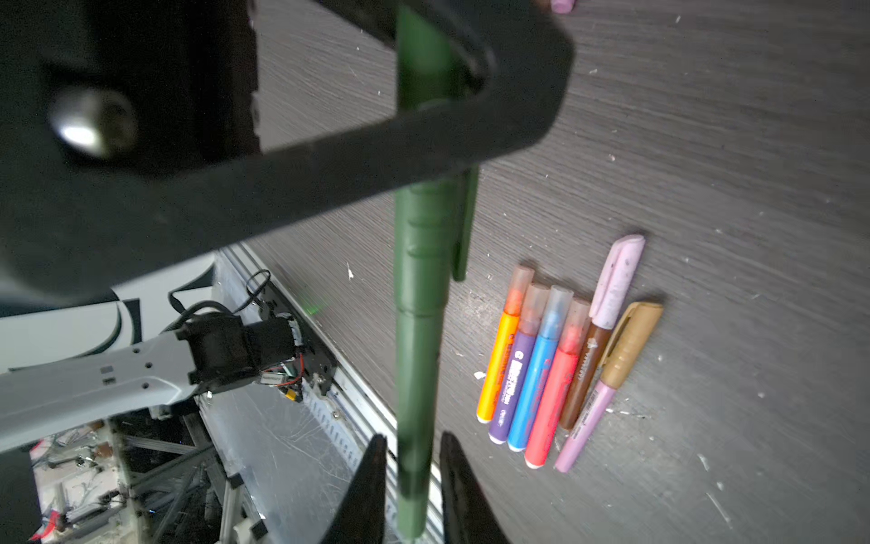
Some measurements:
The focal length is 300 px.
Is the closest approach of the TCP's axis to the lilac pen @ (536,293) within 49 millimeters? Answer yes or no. No.
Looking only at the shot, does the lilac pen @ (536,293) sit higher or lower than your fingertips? Higher.
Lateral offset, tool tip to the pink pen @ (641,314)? Right by 14 centimeters.
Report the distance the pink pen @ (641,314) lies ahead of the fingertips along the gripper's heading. 9 centimeters.
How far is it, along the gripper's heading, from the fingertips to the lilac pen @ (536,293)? 13 centimeters.
